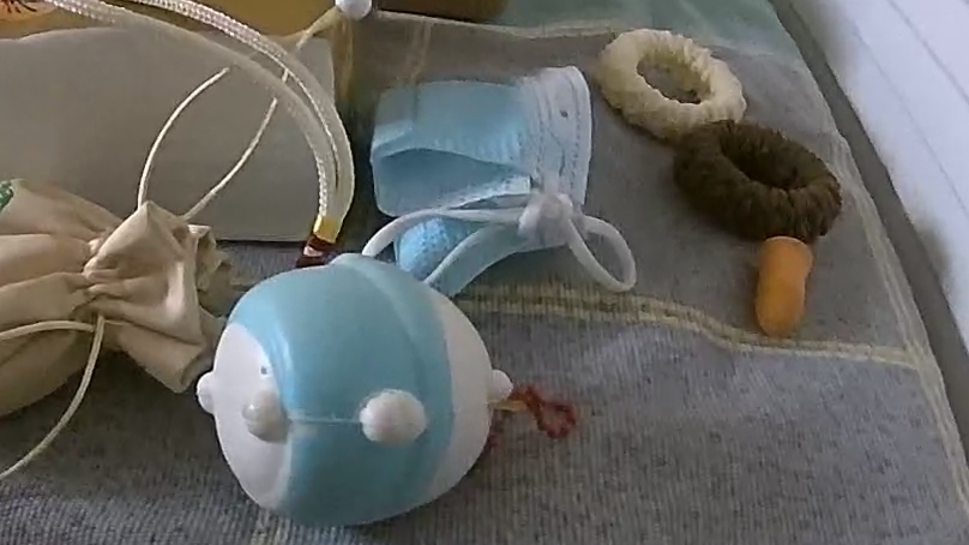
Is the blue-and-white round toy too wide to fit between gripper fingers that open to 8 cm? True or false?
False.
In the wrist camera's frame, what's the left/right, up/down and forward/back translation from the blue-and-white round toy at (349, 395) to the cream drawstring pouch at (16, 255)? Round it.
Left by 7 cm, then up by 3 cm, then forward by 3 cm.
